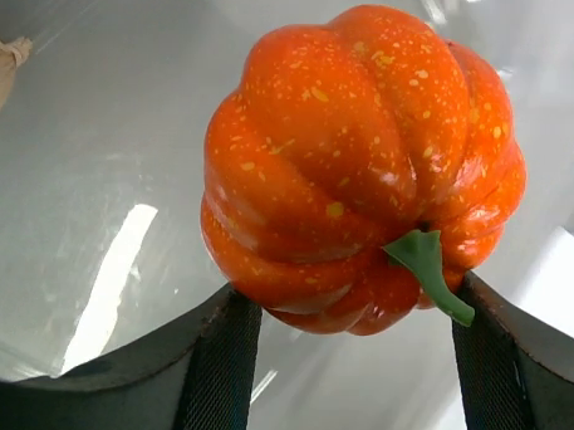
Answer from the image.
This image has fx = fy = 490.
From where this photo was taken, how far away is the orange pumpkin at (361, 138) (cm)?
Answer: approximately 9.6 centimeters
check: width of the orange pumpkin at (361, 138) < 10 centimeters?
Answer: yes
